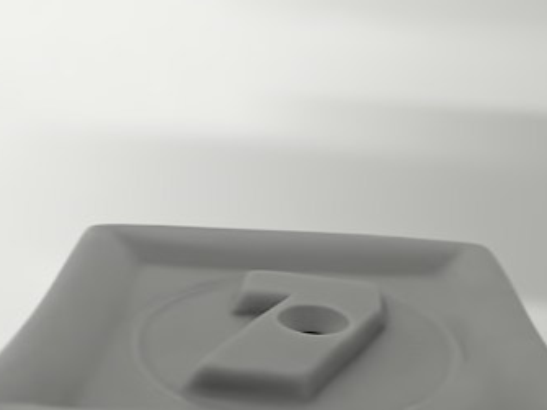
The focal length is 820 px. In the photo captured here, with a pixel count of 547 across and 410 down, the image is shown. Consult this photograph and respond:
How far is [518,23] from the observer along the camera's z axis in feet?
0.768

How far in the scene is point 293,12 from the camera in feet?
0.775

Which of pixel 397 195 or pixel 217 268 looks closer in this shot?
pixel 217 268

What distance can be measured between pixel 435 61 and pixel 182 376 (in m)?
0.177

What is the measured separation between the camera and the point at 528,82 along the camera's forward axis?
238 mm

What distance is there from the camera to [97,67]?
0.795 feet

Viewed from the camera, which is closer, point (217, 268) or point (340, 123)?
point (217, 268)

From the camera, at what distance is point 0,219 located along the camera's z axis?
0.255 m

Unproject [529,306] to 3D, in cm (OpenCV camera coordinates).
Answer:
(8.0, 3.2, 25.5)

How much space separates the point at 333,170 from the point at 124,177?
6.3 cm

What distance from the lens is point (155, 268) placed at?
102mm

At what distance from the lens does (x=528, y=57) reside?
0.236 m

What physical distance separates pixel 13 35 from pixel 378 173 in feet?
0.367

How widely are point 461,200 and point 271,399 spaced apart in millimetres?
180

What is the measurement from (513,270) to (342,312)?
0.175m

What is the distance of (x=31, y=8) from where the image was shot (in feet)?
0.785

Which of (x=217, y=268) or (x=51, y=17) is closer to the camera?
(x=217, y=268)

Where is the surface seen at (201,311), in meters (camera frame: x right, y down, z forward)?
(-0.008, 0.012, 0.092)

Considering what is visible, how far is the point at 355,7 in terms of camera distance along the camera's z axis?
0.771ft

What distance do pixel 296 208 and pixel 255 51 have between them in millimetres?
48

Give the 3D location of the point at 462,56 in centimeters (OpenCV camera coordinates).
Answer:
(5.4, -4.2, 23.7)
